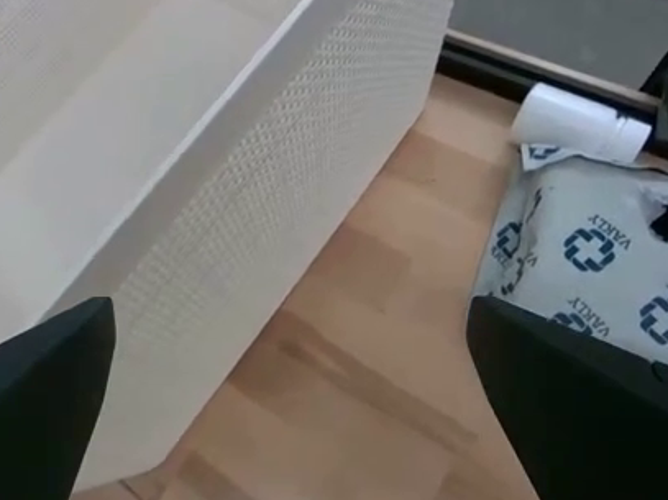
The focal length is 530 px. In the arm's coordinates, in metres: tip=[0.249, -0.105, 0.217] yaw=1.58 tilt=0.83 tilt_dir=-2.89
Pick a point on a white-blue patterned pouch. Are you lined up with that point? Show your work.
White-blue patterned pouch: at (629, 263)
Going straight down, the gripper lands at: (375, 433)
Error right in the picture ~ 0.141 m
Error up in the picture ~ 0.078 m
Picture right, in the arm's axes = (cos(yaw), sin(yaw)) = (cos(1.58), sin(1.58)) = (-0.009, 1.000)
Picture up, in the arm's axes = (-sin(yaw), cos(yaw)) = (-1.000, -0.009)
Move = error right * picture right + error up * picture up = 0.141 * (-0.009, 1.000) + 0.078 * (-1.000, -0.009) = (-0.079, 0.140) m
Target = tip + move = (0.249, -0.105) + (-0.079, 0.140) = (0.170, 0.035) m
Length of the move = sqrt((-0.079)**2 + 0.140**2) = 0.161 m
Lined up (within 0.02 m)? 0.161 >= 0.02, so no
